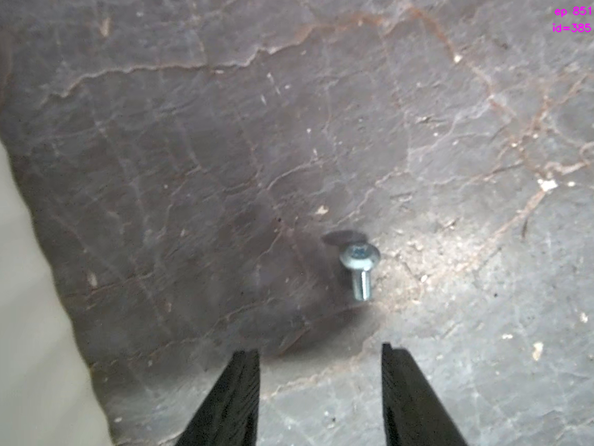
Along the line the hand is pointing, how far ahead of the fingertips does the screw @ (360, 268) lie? The screw @ (360, 268): 2.2 centimetres.
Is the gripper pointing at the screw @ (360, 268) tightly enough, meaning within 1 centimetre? no
